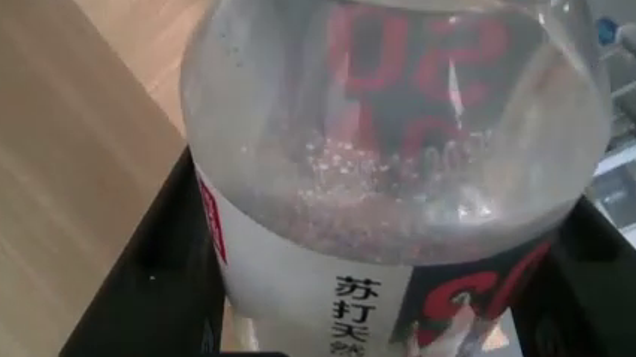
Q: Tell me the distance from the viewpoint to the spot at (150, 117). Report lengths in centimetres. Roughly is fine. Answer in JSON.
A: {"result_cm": 57}
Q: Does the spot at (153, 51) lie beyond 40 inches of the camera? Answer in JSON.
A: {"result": false}
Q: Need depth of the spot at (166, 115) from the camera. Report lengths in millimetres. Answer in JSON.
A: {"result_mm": 585}
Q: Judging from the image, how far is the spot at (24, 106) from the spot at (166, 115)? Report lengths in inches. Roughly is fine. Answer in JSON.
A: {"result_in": 6}
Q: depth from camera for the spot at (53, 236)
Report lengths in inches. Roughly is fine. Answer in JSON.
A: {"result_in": 17}
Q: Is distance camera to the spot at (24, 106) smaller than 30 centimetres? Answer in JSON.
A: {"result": false}
